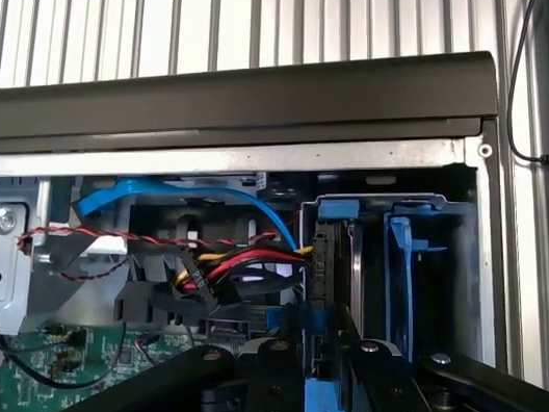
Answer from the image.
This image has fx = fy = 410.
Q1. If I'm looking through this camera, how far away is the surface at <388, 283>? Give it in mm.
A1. 201 millimetres

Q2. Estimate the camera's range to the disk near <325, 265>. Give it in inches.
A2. 6.8 inches

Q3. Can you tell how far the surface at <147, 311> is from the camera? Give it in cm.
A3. 25.3 centimetres

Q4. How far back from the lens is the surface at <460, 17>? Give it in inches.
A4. 13.3 inches

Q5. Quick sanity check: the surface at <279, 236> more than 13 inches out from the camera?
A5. no

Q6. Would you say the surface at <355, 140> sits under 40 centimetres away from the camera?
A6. yes

